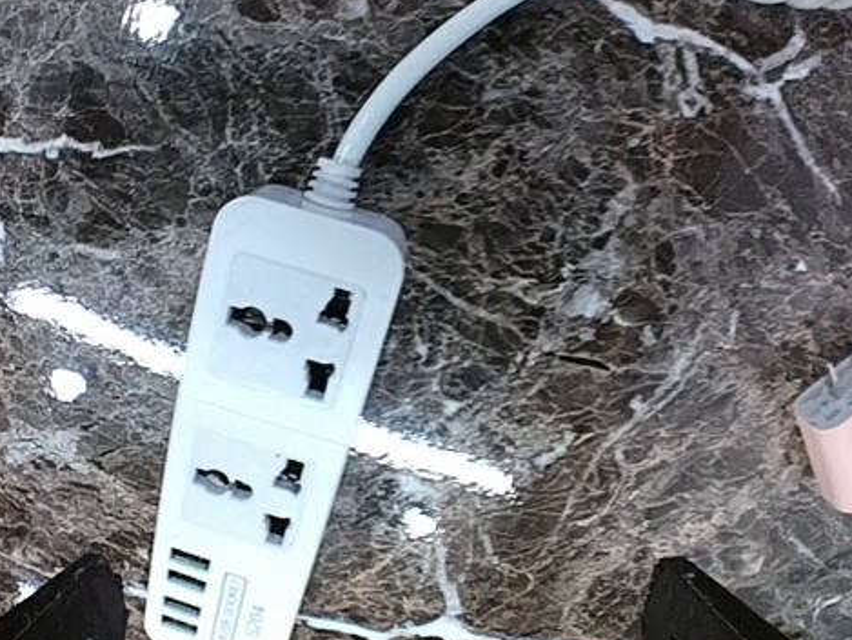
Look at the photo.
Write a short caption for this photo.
A white power strip rests on a dark, veined marble surface as a gripper reaches in.
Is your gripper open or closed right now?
It's open.
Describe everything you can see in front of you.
I see a white power strip with two universal sockets and a column of USB ports, lying on a glossy brown marble-patterned surface with pale veins. Its white cord runs up out of view, and part of a pink plug or charger shows at the right edge. Bright light reflections cross the surface, and my two dark gripper fingers are visible at the bottom corners.
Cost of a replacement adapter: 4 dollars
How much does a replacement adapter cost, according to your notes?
4 dollars
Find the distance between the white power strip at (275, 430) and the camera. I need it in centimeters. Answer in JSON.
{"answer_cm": 16.0}
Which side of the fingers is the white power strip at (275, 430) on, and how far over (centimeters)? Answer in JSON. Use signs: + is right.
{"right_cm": -3.0}
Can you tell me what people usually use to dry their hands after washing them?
A towel
